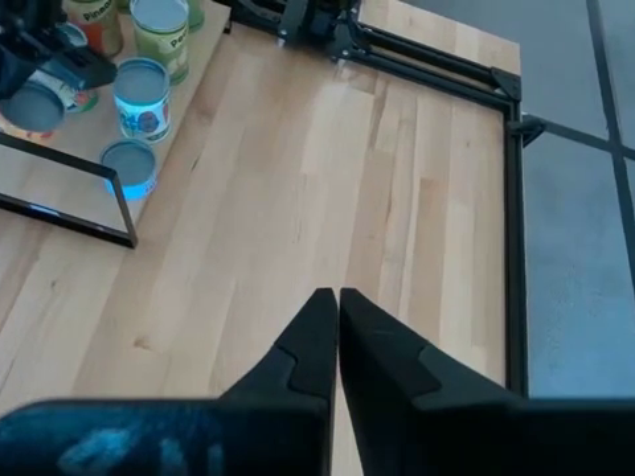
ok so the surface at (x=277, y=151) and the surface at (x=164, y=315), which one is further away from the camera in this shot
The surface at (x=277, y=151) is further away.
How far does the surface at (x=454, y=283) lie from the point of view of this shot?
About 63.0 cm.
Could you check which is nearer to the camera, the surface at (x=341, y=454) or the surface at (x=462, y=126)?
Going with the surface at (x=341, y=454).
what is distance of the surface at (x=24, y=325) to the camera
Roughly 45.7 cm from the viewpoint.
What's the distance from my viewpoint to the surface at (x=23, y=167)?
It's roughly 47.7 cm from the lens.
